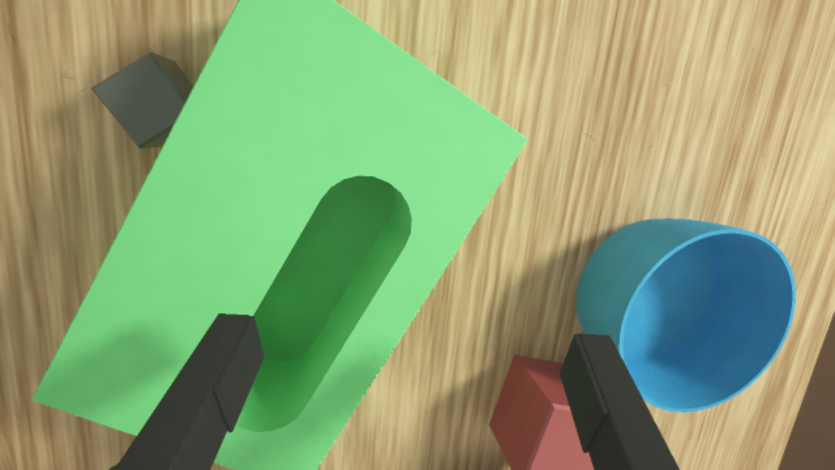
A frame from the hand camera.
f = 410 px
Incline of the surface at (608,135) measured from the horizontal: 0 degrees
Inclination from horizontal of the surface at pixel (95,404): 0 degrees
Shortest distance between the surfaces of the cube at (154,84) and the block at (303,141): 0.2 inches
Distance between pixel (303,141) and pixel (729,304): 10.1 inches
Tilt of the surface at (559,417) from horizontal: 1 degree
